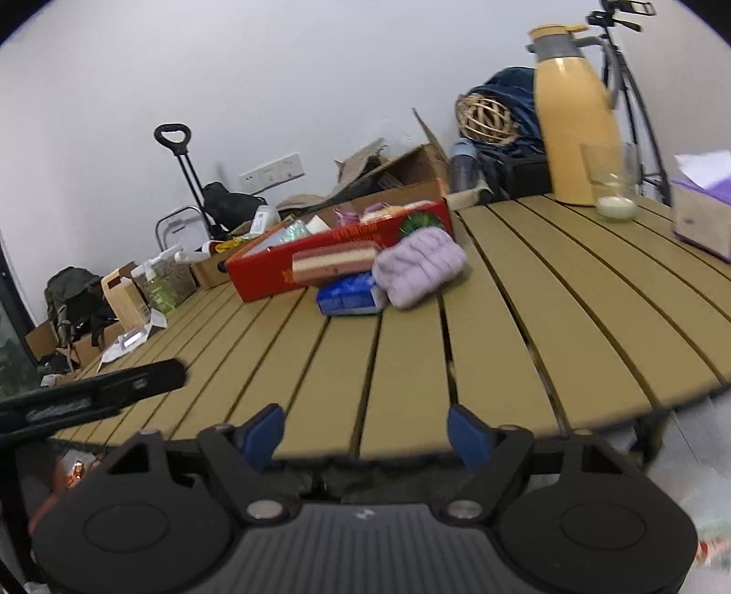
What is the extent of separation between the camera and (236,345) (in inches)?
14.51

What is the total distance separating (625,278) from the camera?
23.6 centimetres

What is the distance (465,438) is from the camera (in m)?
0.111

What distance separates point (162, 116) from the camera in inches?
39.58

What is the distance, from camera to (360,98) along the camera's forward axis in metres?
0.953

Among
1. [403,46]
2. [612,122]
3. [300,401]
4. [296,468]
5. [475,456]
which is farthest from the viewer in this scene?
[403,46]

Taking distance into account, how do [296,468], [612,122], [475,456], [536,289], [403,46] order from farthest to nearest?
[403,46], [612,122], [536,289], [296,468], [475,456]

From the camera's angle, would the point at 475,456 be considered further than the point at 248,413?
No

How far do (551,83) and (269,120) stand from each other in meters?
0.993

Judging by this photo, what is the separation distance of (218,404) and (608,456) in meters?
0.285

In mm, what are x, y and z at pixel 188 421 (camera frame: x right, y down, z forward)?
(-158, 80, 264)

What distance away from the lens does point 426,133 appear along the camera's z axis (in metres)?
0.748

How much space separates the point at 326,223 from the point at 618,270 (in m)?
0.512

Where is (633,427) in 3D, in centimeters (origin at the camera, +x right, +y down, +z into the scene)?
(14.0, 5.1, 13.2)

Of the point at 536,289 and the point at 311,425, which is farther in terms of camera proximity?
the point at 536,289

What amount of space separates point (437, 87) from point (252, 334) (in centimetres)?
102.5

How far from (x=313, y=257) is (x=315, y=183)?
891mm

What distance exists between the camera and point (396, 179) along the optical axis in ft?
2.474

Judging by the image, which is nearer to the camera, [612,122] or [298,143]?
[612,122]

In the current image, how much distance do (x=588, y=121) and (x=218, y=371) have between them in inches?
23.21

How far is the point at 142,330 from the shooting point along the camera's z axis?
0.594 m

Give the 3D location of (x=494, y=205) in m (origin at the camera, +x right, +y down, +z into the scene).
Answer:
(0.230, -0.225, 0.555)

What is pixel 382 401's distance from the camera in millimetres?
216
